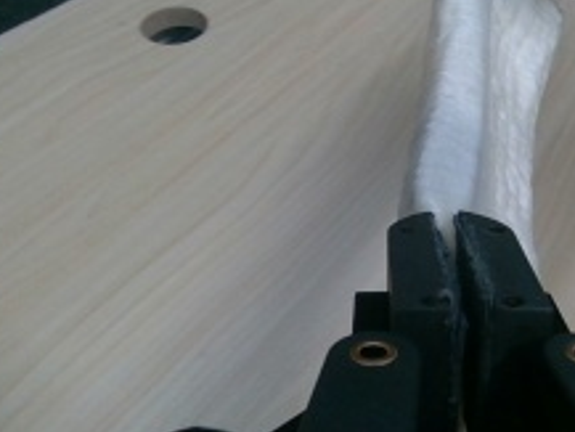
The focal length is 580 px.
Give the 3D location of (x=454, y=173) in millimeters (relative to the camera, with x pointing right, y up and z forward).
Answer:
(41, 11, 138)

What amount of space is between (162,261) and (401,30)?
0.864 feet

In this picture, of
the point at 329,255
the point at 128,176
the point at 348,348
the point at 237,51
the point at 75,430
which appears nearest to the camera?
the point at 348,348

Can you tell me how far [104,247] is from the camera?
339 mm

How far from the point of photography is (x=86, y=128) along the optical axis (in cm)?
39.8

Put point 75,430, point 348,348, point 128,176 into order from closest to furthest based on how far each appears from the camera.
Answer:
point 348,348 → point 75,430 → point 128,176

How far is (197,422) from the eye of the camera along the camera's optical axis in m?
0.273

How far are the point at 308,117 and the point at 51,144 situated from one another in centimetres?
16.0

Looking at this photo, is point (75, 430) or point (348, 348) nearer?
point (348, 348)

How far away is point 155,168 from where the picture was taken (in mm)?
373

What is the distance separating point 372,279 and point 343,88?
0.160 meters

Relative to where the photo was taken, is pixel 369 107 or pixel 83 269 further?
pixel 369 107

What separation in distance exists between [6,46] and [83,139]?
11.8cm

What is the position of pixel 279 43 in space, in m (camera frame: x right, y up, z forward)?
(-0.004, 0.131, 0.447)

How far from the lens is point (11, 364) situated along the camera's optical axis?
30.0 centimetres

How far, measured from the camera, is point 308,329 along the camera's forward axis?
29.8 cm

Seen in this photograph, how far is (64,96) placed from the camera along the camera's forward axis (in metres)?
0.418

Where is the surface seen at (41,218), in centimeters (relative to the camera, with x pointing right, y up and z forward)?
(-13.5, -0.2, 35.4)

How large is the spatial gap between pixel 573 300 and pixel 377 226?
11.9cm

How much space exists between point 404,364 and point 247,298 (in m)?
0.247

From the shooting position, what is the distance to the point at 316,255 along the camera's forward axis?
1.069 ft

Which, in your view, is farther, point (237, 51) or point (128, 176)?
point (237, 51)

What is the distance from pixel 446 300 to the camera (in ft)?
0.261
